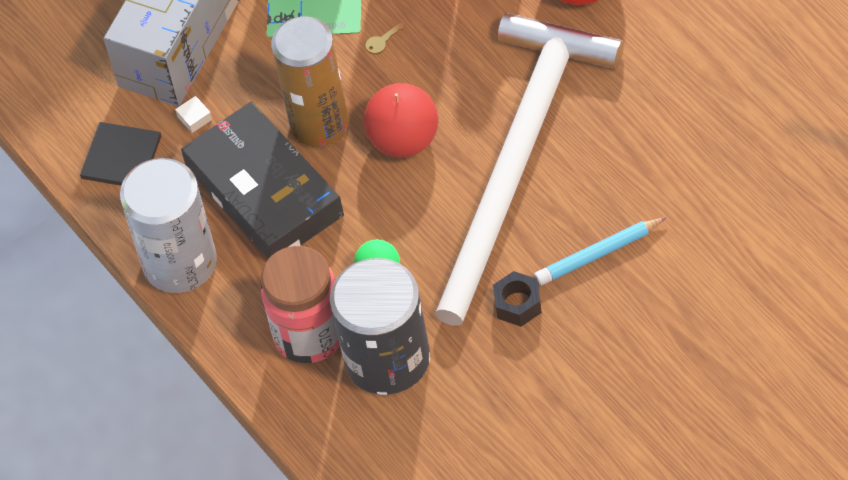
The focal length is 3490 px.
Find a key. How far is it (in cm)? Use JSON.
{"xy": [381, 41], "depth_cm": 315.4}
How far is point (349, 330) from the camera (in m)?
2.879
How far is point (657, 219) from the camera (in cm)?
301.9
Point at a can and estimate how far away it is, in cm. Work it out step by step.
Position in the image: (380, 326)
Edge pixels: (338, 335), (423, 317)
Size in the image = sqrt((423 - 338)^2 + (335 - 317)^2) = 87 px
Actual size ≈ 7.2 cm
Depth = focal length * actual size / size in the image = 3490 * 7.2 / 87 = 288.8 cm
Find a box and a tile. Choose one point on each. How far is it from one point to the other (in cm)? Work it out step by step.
Box: pixel (262, 181), depth ≈ 305.1 cm
Tile: pixel (118, 152), depth ≈ 311.3 cm
Difference across the image ≈ 13.4 cm
Depth difference = 311.3 - 305.1 = 6.2 cm
Distance = sqrt(difference across the image^2 + depth difference^2) = sqrt(13.4^2 + 6.2^2) = 14.8 cm
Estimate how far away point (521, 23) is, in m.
3.121
